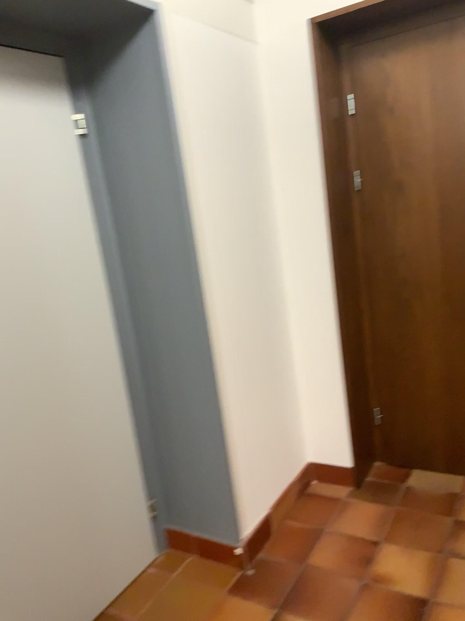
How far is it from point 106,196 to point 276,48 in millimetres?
1030

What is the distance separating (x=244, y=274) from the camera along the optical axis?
7.21 ft

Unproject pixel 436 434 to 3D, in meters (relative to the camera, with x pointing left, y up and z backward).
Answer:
(-1.04, -0.66, -2.62)

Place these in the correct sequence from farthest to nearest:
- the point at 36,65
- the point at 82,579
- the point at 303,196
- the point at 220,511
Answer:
the point at 303,196
the point at 220,511
the point at 82,579
the point at 36,65

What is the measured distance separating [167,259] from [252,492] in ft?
3.53

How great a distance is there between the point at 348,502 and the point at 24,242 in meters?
1.87

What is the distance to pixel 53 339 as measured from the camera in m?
1.83

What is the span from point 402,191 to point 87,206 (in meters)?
1.44

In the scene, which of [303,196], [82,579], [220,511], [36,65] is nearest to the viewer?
[36,65]

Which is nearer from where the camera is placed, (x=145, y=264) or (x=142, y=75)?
(x=142, y=75)

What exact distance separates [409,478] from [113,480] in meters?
1.48

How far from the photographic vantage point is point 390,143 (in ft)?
7.91

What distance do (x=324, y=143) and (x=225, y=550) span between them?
6.03 ft

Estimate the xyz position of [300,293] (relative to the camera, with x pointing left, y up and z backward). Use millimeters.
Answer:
(-341, 50, -2561)

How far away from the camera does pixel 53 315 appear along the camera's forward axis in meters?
1.83

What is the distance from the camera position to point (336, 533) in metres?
2.28

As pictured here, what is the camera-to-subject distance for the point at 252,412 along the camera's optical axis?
87.9 inches

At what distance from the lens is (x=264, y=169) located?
7.70 ft

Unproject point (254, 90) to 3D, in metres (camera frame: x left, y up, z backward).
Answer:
(-0.10, 0.95, -2.30)

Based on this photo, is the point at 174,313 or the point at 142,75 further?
the point at 174,313

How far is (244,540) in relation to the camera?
87.8 inches

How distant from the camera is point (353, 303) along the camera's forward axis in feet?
8.50

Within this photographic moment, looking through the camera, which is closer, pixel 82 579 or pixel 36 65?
pixel 36 65
